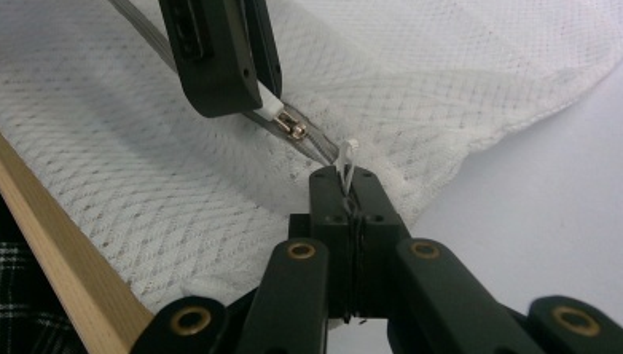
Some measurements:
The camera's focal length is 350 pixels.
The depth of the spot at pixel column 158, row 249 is 0.125 m.
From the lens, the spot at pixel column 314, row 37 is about 0.196 m away.
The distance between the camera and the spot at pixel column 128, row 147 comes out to 0.162 m.
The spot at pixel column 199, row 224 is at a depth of 0.136 m.
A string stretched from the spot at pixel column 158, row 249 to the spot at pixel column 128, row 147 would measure 0.063 m.
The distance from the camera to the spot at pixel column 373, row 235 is 0.077 m.
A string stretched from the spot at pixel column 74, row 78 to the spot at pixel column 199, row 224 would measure 0.111 m.
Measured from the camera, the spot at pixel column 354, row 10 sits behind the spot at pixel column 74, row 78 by 0.078 m.
